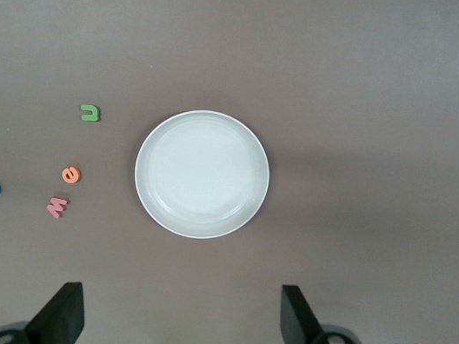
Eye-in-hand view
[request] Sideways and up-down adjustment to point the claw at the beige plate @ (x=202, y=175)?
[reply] 0.7 cm to the right, 1.1 cm up
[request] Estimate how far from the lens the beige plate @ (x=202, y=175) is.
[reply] 51.6 cm
